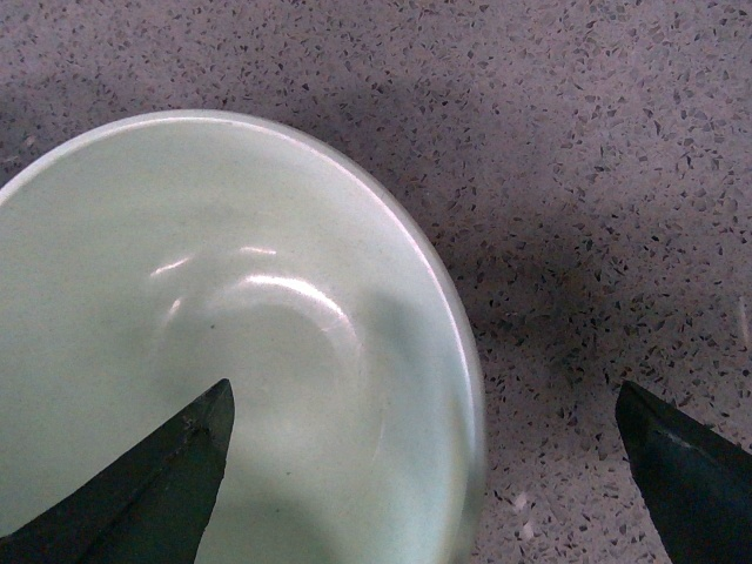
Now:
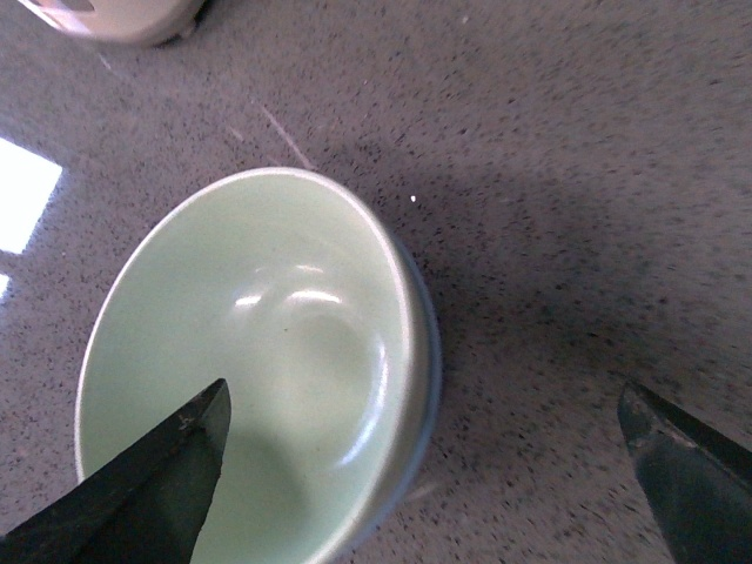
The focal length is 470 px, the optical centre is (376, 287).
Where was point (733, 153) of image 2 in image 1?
out of view
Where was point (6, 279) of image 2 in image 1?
out of view
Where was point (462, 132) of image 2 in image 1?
[24, 17]
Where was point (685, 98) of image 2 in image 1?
out of view
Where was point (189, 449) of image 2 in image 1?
on the gripper
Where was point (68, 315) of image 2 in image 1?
out of view
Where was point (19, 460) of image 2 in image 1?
out of view
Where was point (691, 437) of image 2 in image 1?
on the gripper
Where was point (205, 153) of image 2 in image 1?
out of view
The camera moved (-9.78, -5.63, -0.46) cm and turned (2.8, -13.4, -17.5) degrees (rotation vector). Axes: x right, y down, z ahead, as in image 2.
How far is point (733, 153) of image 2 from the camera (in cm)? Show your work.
Match in image 1: out of view, so can't triangulate
Depth by eye ≈ 17.9 cm
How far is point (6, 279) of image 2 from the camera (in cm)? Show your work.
Match in image 1: out of view, so can't triangulate
Depth by eye ≈ 32.1 cm
